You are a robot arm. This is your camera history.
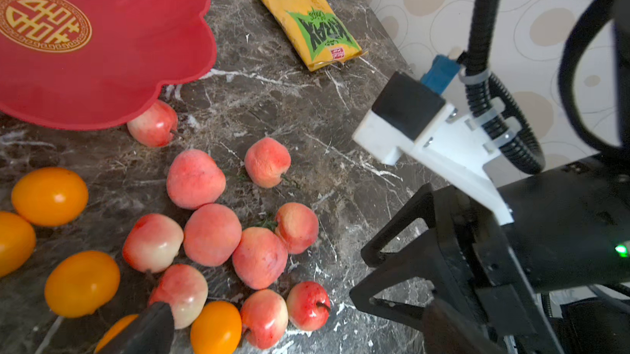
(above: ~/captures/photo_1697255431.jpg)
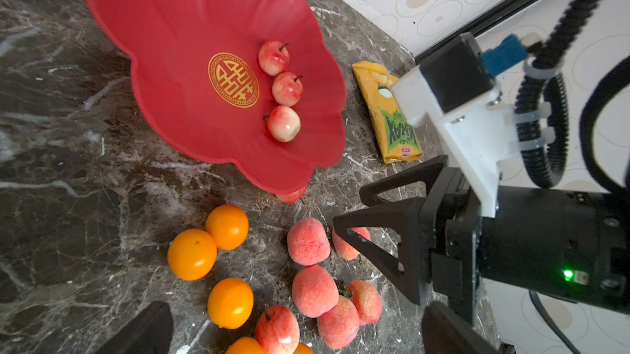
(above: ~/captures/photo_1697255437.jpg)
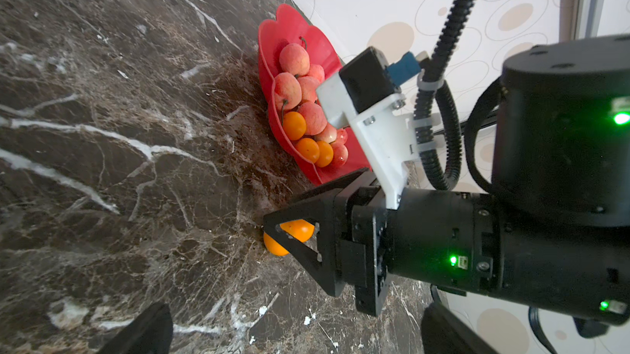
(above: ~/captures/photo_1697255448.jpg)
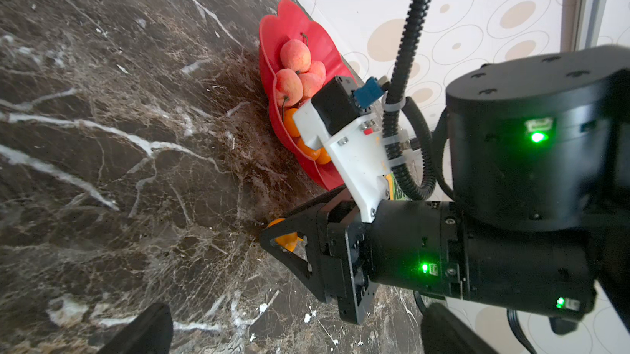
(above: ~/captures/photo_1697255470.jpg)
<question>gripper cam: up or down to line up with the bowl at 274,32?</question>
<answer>up</answer>
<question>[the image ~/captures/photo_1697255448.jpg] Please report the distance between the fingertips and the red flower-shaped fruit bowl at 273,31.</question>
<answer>282 mm</answer>
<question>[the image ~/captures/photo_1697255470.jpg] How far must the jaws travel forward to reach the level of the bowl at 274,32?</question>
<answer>271 mm</answer>
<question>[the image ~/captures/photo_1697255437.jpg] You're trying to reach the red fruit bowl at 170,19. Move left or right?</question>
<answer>left</answer>
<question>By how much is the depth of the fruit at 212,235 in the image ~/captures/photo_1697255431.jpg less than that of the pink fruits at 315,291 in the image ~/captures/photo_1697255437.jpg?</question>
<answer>50 mm</answer>
